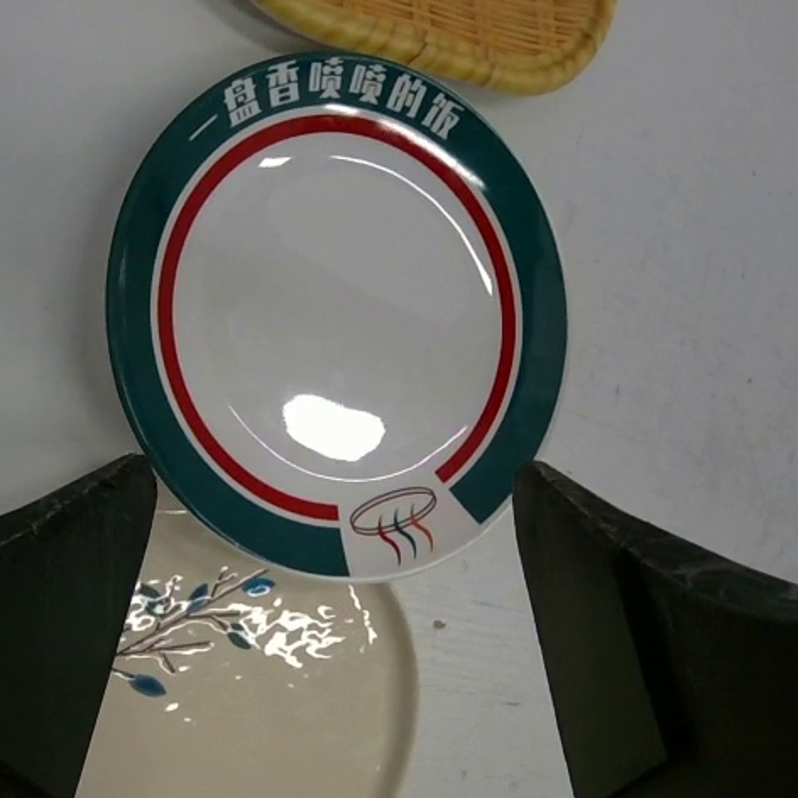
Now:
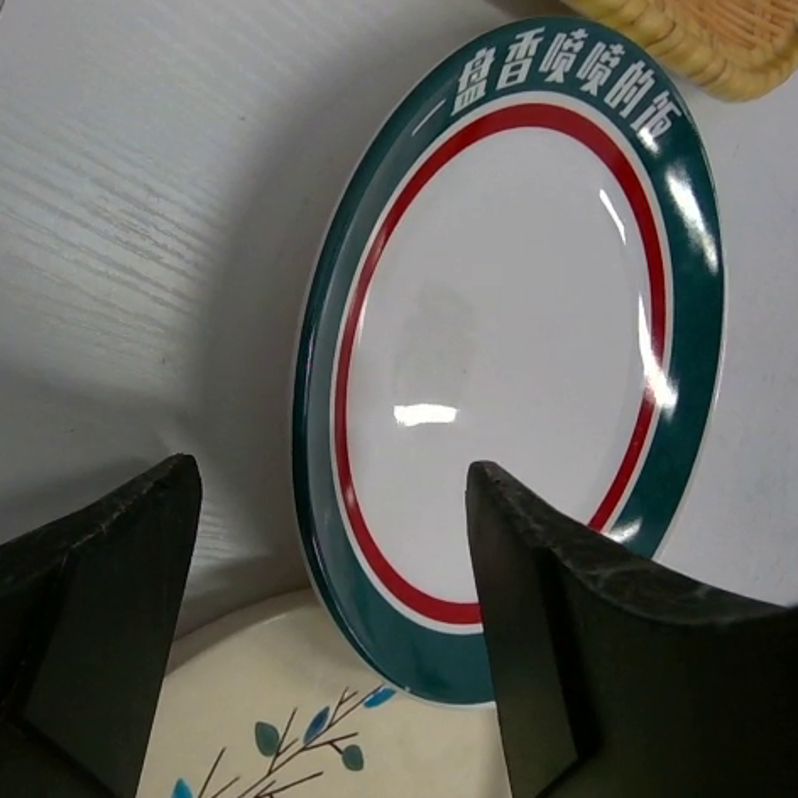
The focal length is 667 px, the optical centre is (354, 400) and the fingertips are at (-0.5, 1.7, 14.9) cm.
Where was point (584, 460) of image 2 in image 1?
[450, 402]
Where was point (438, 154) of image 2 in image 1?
[229, 157]
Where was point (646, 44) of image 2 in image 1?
[407, 61]
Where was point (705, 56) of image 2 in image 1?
[468, 64]
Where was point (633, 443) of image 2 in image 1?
[497, 382]
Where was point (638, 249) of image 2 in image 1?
[465, 221]
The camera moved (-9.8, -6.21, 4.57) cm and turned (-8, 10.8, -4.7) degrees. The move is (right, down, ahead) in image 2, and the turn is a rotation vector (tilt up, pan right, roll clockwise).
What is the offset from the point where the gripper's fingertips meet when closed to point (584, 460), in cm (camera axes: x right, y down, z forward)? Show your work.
Same point in image 1: (450, 402)
Lens distortion: small
With the camera's turn undone = (450, 402) rotated by (8, -10.8, 4.7) degrees = (327, 311)
Parallax in x = 327 - 584 = -257 px
Pixels from centre = 327 - 354 = -27 px
Depth = (focal length * move right - pixels from centre * move ahead) / parallax = (667 * (-9.8) - (-27) * 4.57) / (-257) = (-6536.6 - (-123.39)) / (-257) = -6413.21 / (-257) = 25.0 cm
Right of the camera = (x - centre x) * depth / focal length = (584 - 354) * 25.0 / 667 = 8.6 cm
Down from the camera = (y - centre y) * depth / focal length = (460 - 400) * 25.0 / 667 = 2.2 cm
From the fingertips = (right, down, depth) - fingertips = (8.6, 2.2, 25.0) - (-0.5, 1.7, 14.9) = (9.1, 0.5, 10.1) cm
If I closed now, would that point be between the fingertips? no
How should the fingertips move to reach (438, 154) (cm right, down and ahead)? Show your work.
Same point in image 1: (229, 157)
Lens distortion: small
With the camera's turn undone = (229, 157) rotated by (8, -10.8, 4.7) degrees = (106, 11)
Parallax in x = 106 - 438 = -332 px
Pixels from centre = 106 - 354 = -248 px
Depth = (focal length * move right - pixels from centre * move ahead) / parallax = (667 * (-9.8) - (-248) * 4.57) / (-332) = (-6536.6 - (-1133.36)) / (-332) = -5403.24 / (-332) = 16.3 cm
Right of the camera = (x - centre x) * depth / focal length = (438 - 354) * 16.3 / 667 = 2.1 cm
Down from the camera = (y - centre y) * depth / focal length = (154 - 400) * 16.3 / 667 = -6.0 cm
From the fingertips = (right, down, depth) - fingertips = (2.1, -6.0, 16.3) - (-0.5, 1.7, 14.9) = (2.6, -7.7, 1.4) cm
If I closed now, would that point be between the fingertips? no
